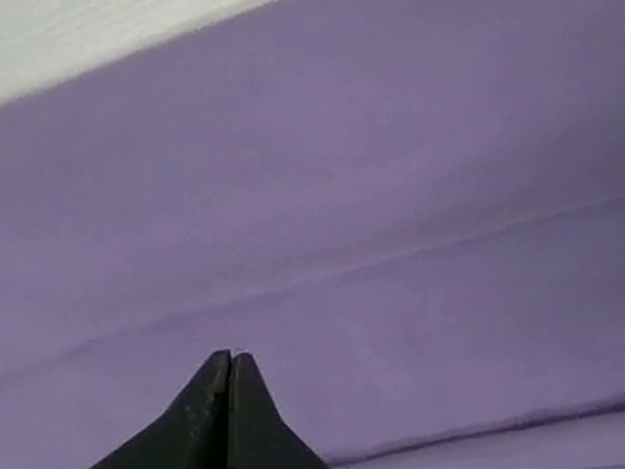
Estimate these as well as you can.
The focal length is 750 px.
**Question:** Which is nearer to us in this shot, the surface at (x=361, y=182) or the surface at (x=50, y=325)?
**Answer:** The surface at (x=361, y=182) is closest.

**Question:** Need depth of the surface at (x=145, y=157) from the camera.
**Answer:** 266 mm or so.

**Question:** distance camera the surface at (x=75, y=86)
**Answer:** It's about 264 mm away.

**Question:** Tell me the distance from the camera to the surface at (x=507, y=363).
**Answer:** Its depth is about 262 mm.

